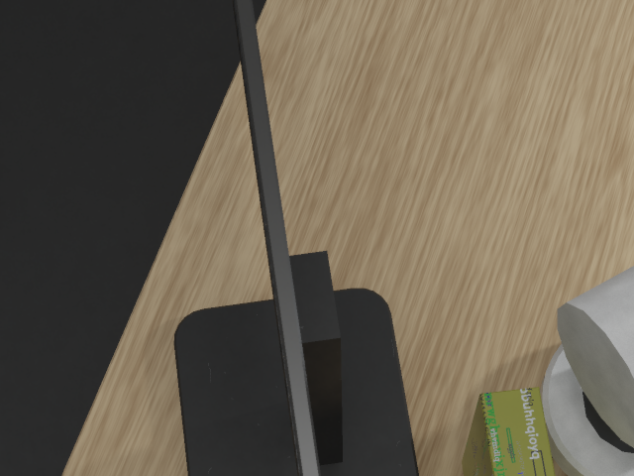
> Camera distance of pixel (x=90, y=127)?
A: 15.6 inches B: 45.1 inches C: 26.5 inches D: 76.5 inches
D
> Is pixel (x=341, y=296) or is pixel (x=52, y=140) the farther one from the camera?
A: pixel (x=52, y=140) B: pixel (x=341, y=296)
A
> Say the depth of pixel (x=208, y=462).
A: 25.1 inches B: 42.4 inches
B
> Pixel (x=221, y=348): more than 20 inches from the lens or not?
A: No B: Yes
B
> the depth at pixel (x=209, y=240)?
A: 12.7 inches B: 45.7 inches C: 24.1 inches
B
